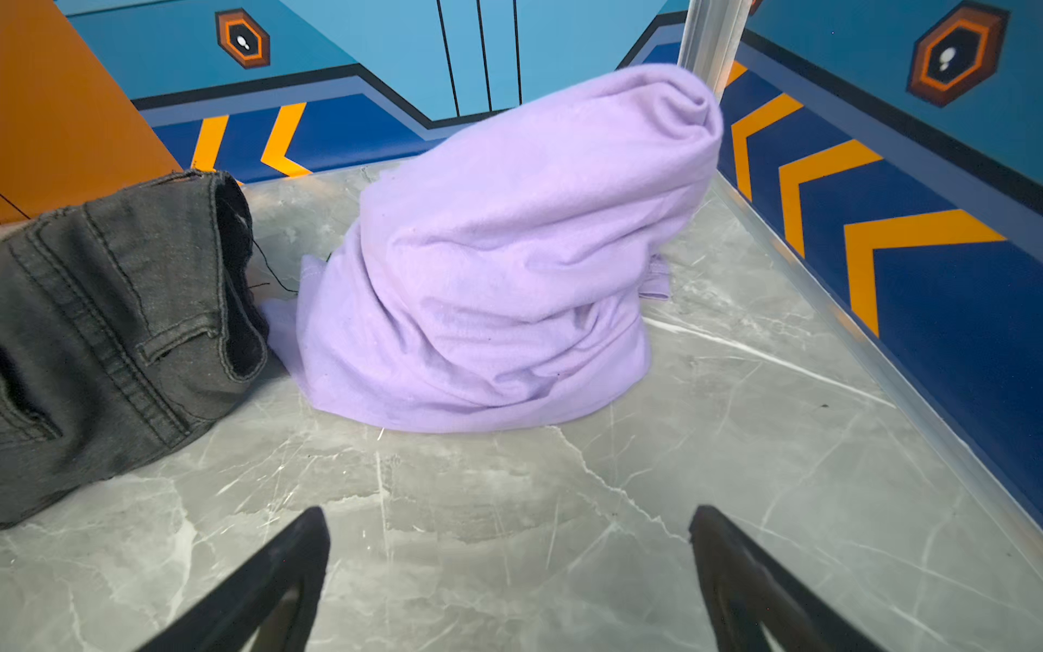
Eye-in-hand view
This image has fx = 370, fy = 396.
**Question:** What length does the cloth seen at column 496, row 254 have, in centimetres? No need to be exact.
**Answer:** 27 centimetres

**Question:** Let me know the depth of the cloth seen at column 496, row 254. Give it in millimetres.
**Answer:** 190 millimetres

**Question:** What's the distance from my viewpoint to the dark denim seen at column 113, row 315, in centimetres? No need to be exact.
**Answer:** 19 centimetres

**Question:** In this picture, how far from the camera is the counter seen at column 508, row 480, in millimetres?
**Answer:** 191 millimetres

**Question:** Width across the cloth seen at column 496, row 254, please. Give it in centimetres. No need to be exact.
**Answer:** 16 centimetres

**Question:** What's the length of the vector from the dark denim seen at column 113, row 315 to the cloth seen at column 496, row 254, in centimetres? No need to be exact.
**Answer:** 20 centimetres

